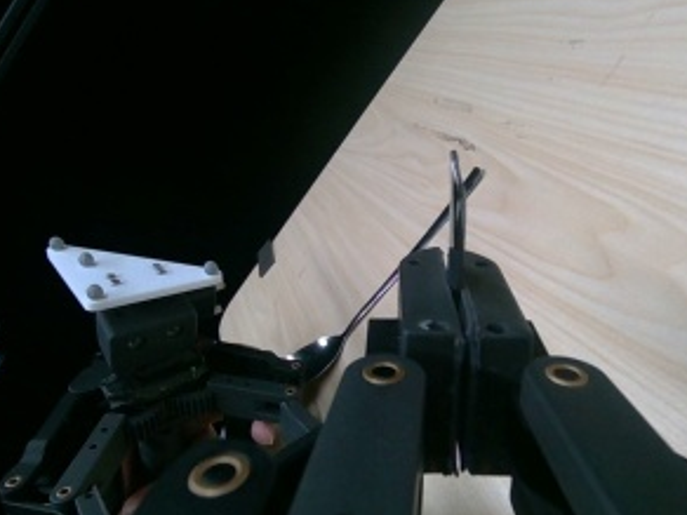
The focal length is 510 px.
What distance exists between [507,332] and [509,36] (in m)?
0.329

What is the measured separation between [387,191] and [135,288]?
7.46 inches

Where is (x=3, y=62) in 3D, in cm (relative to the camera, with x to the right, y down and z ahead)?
(-55.1, -31.9, 88.1)

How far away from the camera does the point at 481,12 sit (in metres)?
0.399

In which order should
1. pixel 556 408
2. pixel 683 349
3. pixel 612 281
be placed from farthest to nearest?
pixel 612 281 > pixel 683 349 > pixel 556 408

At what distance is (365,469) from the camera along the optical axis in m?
0.053

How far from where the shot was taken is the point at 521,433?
7.2 centimetres

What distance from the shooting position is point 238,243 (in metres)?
1.108

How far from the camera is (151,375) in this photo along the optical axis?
268 millimetres

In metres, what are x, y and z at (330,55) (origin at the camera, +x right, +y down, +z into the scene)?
(-0.024, -0.413, 1.044)

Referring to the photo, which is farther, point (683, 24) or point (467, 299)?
point (683, 24)

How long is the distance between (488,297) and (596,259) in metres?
0.138

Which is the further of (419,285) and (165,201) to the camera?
(165,201)

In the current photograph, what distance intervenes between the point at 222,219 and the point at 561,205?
0.925 meters

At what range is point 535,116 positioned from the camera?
0.278m

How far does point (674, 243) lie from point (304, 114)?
0.959 metres

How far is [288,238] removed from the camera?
0.487 m

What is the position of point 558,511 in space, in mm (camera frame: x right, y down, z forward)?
(26, 31, 59)

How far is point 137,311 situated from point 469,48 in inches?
11.74

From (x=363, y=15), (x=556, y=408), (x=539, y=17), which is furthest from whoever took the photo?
(x=363, y=15)

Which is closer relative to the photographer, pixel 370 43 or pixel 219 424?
pixel 219 424

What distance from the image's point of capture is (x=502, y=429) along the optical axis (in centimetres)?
7.7

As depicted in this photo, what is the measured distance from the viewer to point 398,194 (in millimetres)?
361
